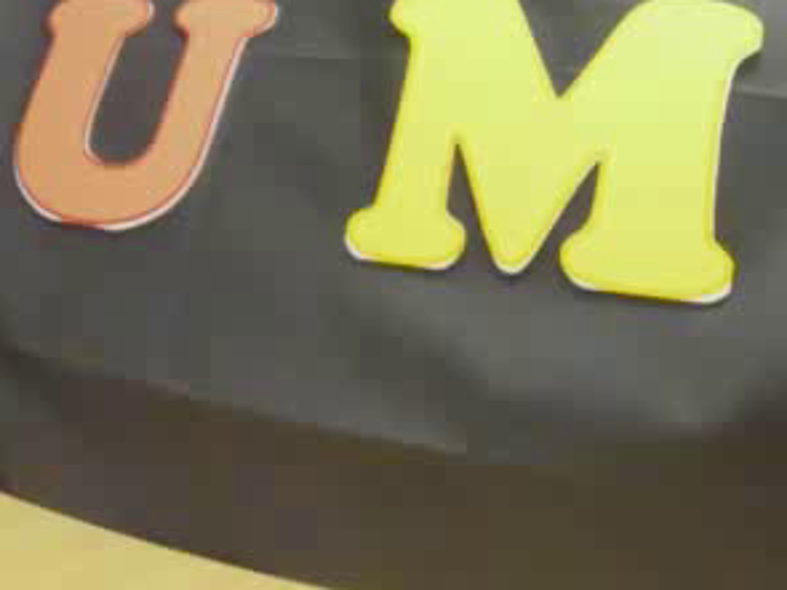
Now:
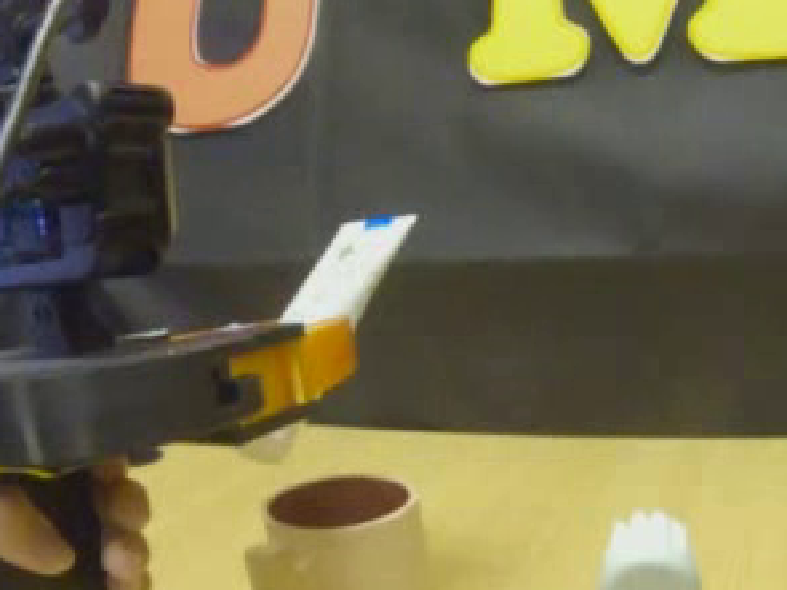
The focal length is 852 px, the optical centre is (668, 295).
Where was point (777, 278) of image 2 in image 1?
[593, 495]
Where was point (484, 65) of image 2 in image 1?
[359, 237]
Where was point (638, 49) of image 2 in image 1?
[510, 258]
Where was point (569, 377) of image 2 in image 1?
[382, 550]
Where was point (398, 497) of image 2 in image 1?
out of view
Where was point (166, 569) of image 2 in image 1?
out of view
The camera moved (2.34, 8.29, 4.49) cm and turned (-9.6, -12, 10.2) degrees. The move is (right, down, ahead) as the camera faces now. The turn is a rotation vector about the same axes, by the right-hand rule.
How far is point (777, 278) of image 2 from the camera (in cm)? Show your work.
In image 1: (593, 495)
Lens distortion: too large to triangulate
Depth ~ 67.8 cm
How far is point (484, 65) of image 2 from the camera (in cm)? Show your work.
In image 1: (359, 237)
Lens distortion: too large to triangulate
Depth ~ 71.4 cm
